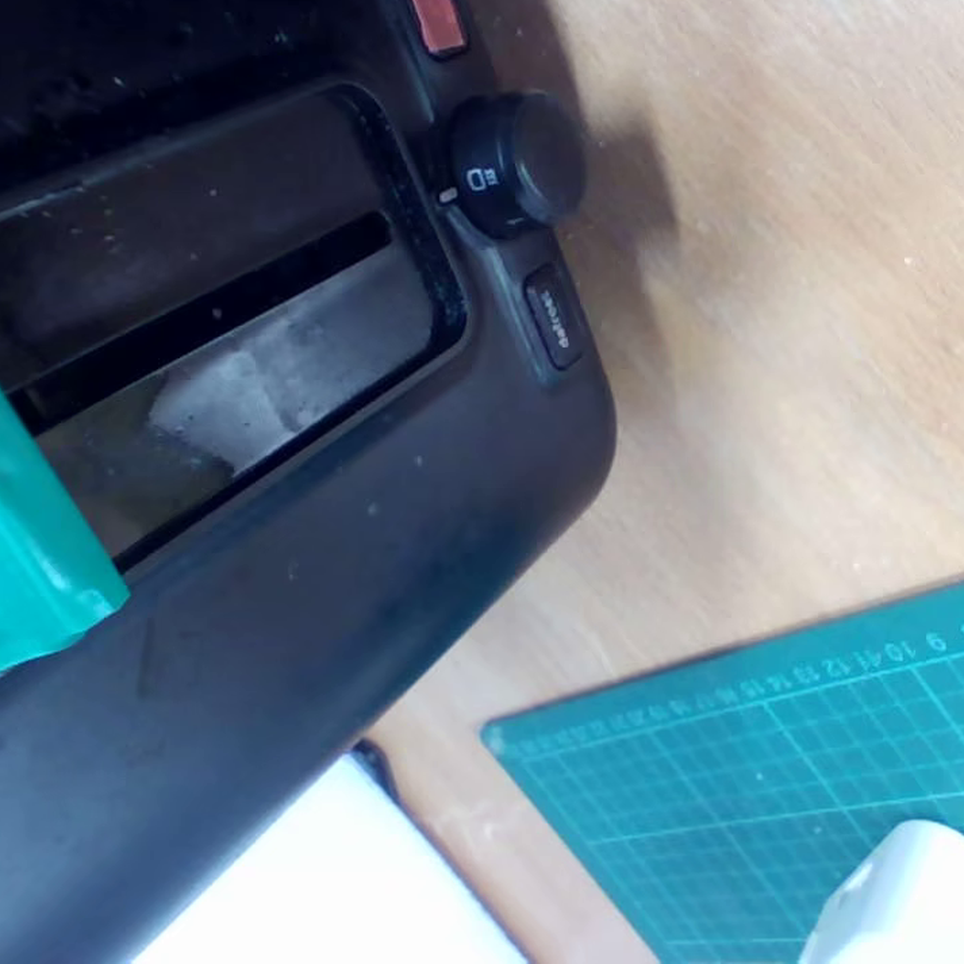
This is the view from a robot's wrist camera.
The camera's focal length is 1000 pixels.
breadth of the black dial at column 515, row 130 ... 4 centimetres.
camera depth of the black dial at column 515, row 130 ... 28 centimetres.
